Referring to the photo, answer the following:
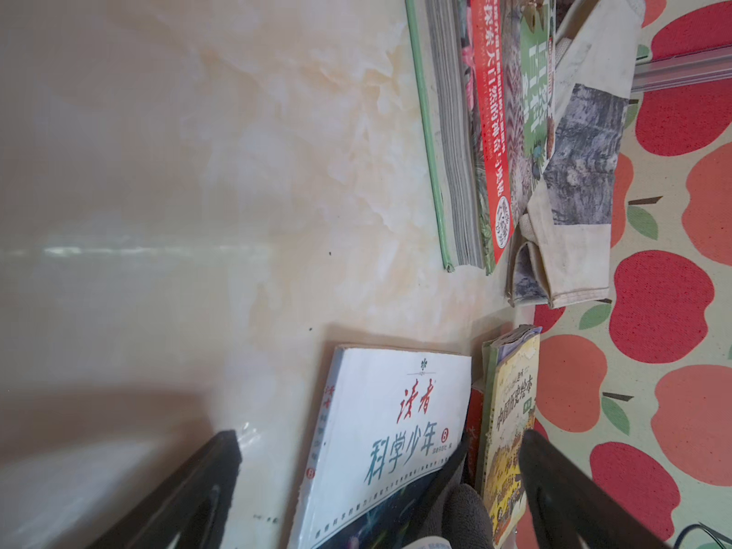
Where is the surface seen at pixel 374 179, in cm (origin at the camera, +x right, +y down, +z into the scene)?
(0.4, -4.4, 15.3)

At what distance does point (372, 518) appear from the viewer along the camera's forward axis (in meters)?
0.184

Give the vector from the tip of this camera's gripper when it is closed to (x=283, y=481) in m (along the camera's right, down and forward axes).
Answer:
(-0.038, 0.030, 0.032)

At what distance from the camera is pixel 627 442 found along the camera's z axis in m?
0.558

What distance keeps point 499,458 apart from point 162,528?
1.153ft

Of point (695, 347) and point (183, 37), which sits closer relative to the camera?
point (183, 37)

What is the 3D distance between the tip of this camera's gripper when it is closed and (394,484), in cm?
13.4

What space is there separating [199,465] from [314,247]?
76mm

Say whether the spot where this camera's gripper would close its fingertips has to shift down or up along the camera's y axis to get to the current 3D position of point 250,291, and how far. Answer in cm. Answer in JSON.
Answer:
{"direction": "up", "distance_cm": 4.4}

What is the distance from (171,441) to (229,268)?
0.163ft

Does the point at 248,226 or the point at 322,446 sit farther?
the point at 322,446

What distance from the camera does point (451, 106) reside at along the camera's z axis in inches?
6.76

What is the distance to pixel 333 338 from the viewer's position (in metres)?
0.142

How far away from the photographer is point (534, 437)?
0.286ft

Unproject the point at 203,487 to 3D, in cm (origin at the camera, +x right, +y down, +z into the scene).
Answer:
(-4.0, 5.0, 7.9)

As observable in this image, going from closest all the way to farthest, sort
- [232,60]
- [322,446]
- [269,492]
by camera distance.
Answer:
1. [232,60]
2. [269,492]
3. [322,446]

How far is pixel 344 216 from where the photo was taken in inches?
5.46

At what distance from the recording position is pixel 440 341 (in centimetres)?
24.1

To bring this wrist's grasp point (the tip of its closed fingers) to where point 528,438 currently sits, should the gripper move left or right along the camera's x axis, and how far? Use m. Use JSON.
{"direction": "right", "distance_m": 0.044}

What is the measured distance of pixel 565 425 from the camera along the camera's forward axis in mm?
620

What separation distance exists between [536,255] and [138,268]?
1.245 ft

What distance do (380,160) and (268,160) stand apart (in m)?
0.066

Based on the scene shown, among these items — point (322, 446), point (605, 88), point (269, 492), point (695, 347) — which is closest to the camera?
point (269, 492)

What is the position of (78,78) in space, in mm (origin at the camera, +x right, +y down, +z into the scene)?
(-62, -40, 68)

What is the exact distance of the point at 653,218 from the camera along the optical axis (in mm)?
519

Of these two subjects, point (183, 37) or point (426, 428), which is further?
point (426, 428)

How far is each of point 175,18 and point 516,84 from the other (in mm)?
229
